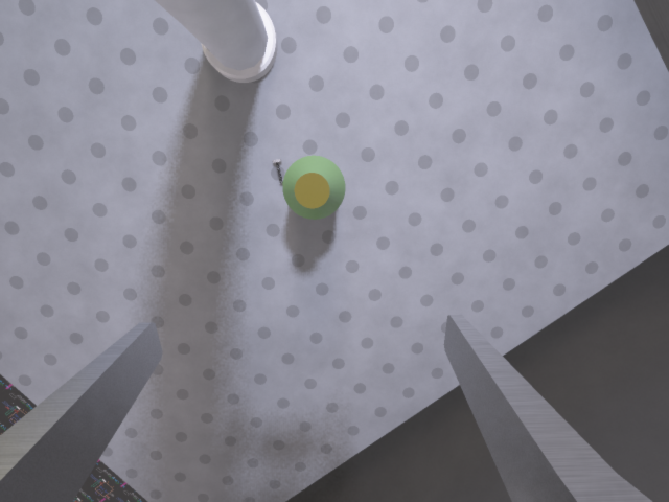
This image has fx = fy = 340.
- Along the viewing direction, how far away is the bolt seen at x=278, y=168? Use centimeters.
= 44.8
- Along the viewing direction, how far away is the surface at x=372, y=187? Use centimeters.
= 46.5
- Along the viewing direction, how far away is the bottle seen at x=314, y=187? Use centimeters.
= 28.4
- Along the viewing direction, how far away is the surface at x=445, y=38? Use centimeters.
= 42.6
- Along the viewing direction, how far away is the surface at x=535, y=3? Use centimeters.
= 42.0
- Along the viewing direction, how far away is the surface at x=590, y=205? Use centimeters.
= 47.9
